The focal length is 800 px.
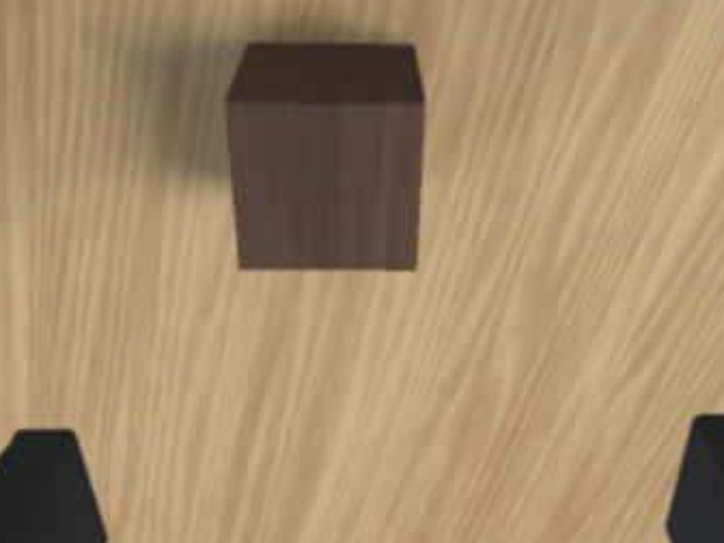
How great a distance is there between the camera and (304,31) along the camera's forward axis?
208 mm

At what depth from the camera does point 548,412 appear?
11.06 inches

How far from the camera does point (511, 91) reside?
8.56 inches

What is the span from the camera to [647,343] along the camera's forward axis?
265 mm

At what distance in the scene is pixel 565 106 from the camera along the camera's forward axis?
0.220 meters

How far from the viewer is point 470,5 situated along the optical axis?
205 millimetres

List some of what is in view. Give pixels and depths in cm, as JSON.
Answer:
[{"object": "block", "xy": [326, 156], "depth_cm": 18.0}]

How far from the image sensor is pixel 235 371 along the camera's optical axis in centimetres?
27.0

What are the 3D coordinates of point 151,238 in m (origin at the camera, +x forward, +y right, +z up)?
(0.242, -0.063, 0.010)

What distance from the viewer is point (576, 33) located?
20.9 cm

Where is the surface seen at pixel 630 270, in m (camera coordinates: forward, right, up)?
(0.249, 0.084, 0.000)
